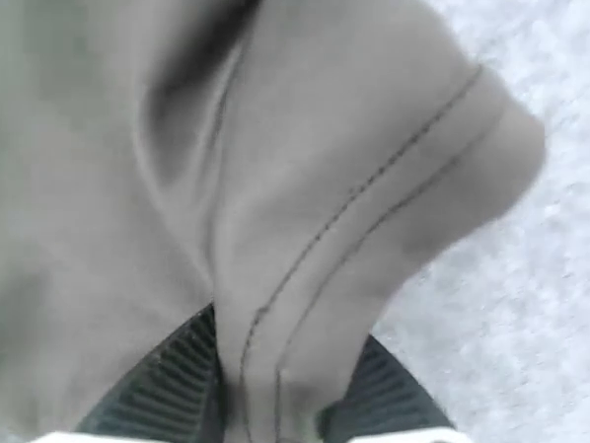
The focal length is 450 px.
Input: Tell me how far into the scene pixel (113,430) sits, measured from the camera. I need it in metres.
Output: 0.078
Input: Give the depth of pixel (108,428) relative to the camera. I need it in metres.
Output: 0.079
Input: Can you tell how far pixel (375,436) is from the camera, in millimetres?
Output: 77
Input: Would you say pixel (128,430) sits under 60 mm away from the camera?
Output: no
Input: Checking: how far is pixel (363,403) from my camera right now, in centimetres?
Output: 8.7
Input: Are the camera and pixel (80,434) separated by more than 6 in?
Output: no
